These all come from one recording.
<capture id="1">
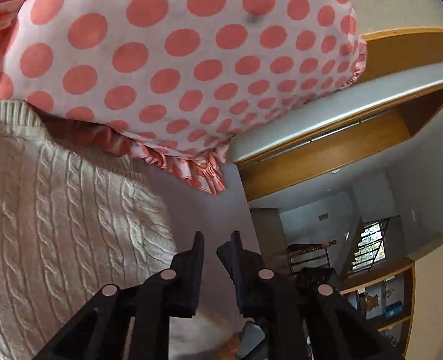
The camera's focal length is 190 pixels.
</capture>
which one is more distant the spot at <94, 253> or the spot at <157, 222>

the spot at <157, 222>

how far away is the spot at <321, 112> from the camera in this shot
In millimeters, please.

541 mm

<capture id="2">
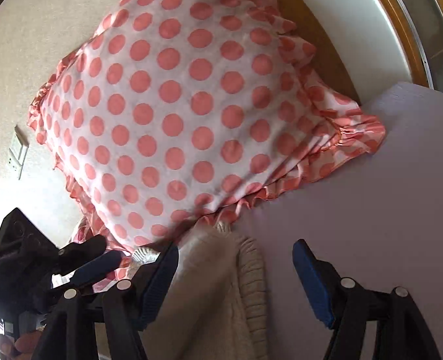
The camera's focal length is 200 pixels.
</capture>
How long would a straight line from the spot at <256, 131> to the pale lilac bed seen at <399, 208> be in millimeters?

181 mm

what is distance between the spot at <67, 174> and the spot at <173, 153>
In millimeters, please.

280 mm

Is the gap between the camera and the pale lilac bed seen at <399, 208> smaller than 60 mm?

no

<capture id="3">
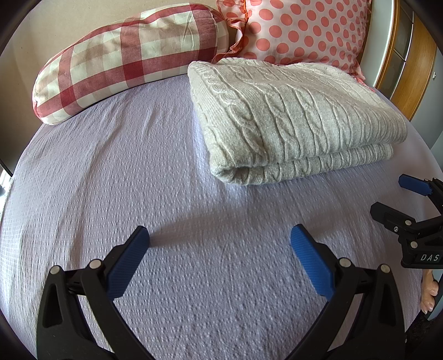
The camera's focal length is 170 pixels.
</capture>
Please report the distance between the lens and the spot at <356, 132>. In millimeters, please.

110 mm

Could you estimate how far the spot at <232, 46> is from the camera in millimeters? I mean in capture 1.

148 mm

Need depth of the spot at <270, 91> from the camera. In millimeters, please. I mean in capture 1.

237 mm

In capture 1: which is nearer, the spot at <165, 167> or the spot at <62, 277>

the spot at <62, 277>

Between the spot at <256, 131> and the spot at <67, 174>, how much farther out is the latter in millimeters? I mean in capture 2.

94 mm

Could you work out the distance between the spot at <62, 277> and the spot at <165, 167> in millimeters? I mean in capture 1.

221 mm

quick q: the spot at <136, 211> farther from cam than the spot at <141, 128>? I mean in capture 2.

yes

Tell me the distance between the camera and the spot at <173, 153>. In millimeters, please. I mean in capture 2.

250 mm

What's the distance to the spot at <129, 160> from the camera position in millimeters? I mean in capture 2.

256 mm

